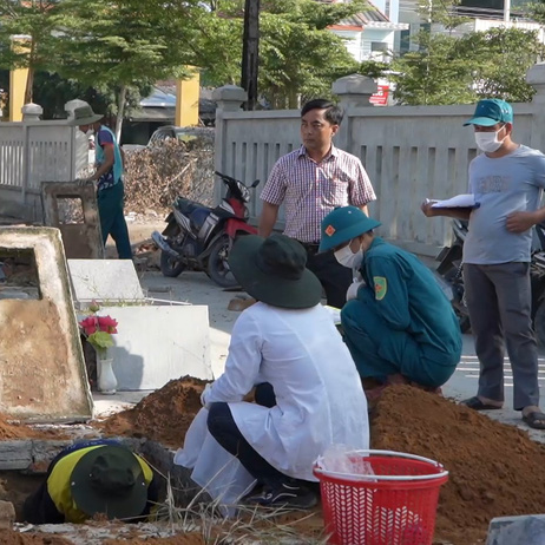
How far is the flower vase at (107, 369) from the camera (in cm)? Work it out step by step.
Opposite edges: (107, 349), (107, 394)
Actual span ≈ 28.4 cm
Span in pixels = 394 − 349 = 45 px
Focal length ≈ 1240 px
Depth = focal length × actual span / span in pixels = 1240 × 28.4 / 45 = 782.6 cm
